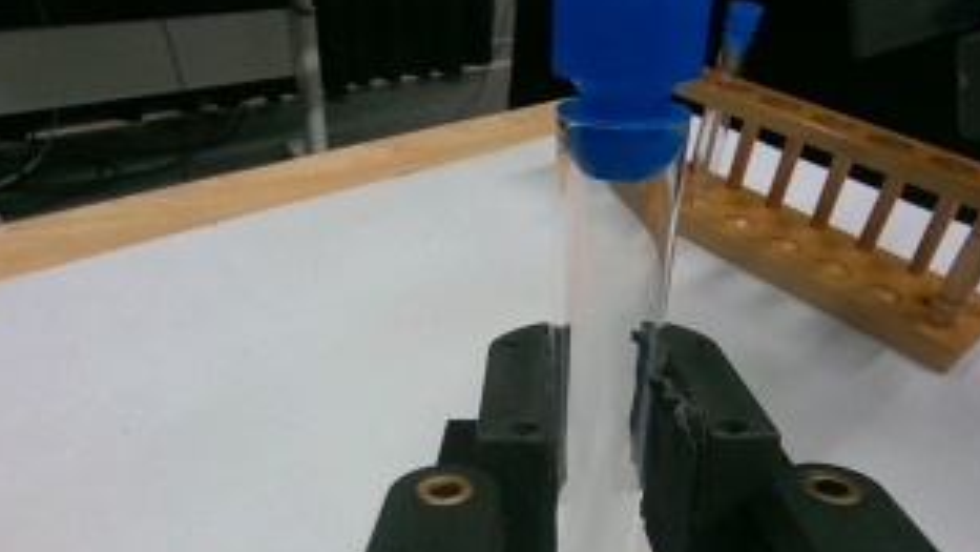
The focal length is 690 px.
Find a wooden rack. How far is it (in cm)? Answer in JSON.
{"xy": [918, 307], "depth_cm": 34.5}
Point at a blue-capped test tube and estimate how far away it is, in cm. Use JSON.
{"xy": [628, 36], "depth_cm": 6.0}
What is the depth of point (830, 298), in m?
0.355
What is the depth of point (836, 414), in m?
0.297
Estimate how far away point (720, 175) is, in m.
0.451
